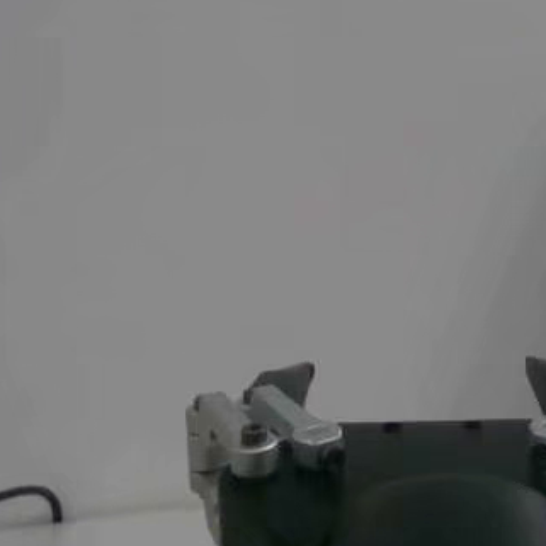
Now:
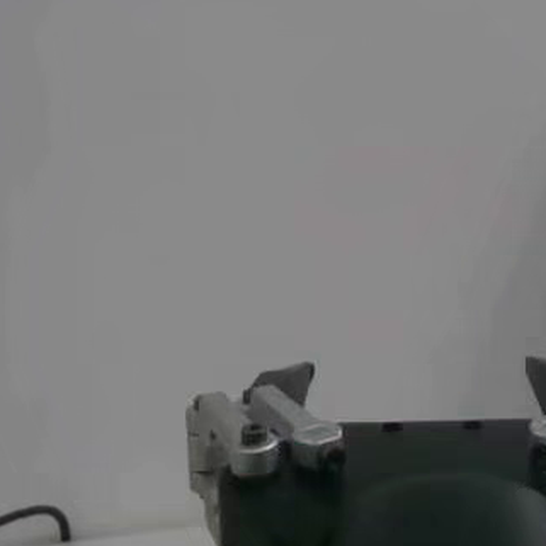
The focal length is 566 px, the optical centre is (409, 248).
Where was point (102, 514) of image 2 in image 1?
[94, 495]
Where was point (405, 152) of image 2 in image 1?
[403, 131]
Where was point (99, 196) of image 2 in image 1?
[90, 173]
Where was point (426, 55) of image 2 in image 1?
[424, 33]
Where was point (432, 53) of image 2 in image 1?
[431, 31]
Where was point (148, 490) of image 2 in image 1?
[141, 471]
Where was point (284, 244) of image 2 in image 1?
[280, 223]
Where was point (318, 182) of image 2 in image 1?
[314, 161]
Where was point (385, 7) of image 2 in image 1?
out of view
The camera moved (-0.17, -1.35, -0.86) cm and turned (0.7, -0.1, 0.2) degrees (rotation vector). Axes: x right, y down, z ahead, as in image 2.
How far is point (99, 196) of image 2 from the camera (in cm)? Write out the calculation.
Same point in image 1: (90, 173)
Lens distortion: small
Corrected for the turn = (90, 173) rotated by (-0.7, 0.1, -0.2) degrees = (92, 181)
Shift in y = 181 - 196 = -15 px
Pixels from centre = 181 - 248 = -67 px
Depth = (focal length × move down - pixels from centre × move ahead) / shift = (566 × (-1.35) - (-67) × (-0.86)) / (-15) = (-764.1 - 57.62) / (-15) = -821.72 / (-15) = 54.8 cm
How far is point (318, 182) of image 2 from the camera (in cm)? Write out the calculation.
Same point in image 1: (314, 161)
Lens distortion: small
Corrected for the turn = (314, 161) rotated by (-0.7, 0.1, -0.2) degrees = (315, 168)
Shift in y = 168 - 182 = -14 px
Pixels from centre = 168 - 248 = -80 px
Depth = (focal length × move down - pixels from centre × move ahead) / shift = (566 × (-1.35) - (-80) × (-0.86)) / (-14) = (-764.1 - 68.8) / (-14) = -832.9 / (-14) = 59.5 cm
